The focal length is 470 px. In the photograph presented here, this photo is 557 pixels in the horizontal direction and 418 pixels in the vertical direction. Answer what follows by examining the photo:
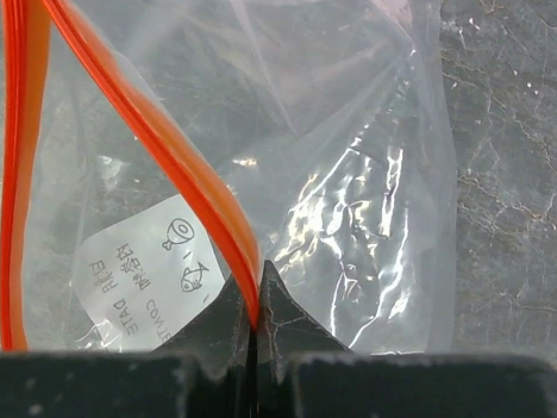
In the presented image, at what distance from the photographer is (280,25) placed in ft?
0.939

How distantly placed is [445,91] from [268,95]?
4.70 inches

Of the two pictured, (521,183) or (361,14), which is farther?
(521,183)

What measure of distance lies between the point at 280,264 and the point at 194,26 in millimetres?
156

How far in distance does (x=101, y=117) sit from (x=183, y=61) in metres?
0.059

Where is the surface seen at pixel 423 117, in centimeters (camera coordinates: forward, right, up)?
(31.0, 9.5, 6.0)

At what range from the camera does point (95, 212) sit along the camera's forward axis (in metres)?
0.274

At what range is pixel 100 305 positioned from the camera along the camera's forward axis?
279mm

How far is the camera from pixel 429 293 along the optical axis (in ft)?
1.062

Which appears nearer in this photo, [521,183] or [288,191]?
[288,191]

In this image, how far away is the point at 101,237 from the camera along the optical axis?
27.6 centimetres

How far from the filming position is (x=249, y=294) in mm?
110

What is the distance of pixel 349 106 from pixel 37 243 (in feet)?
0.688

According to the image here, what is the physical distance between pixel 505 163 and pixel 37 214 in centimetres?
30.6

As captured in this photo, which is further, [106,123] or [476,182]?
[476,182]

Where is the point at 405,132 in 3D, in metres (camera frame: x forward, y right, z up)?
(0.309, 0.083, 0.050)

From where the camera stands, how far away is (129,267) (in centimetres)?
27.9

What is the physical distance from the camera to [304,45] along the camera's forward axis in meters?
0.290

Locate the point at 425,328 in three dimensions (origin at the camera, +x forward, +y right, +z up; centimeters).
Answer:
(32.5, 10.2, -8.3)

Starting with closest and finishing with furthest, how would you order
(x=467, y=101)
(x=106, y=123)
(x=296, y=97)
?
(x=106, y=123) < (x=296, y=97) < (x=467, y=101)

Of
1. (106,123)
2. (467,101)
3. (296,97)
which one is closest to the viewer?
(106,123)

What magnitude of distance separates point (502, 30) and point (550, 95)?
5.7 cm

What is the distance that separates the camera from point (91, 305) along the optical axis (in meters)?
0.279
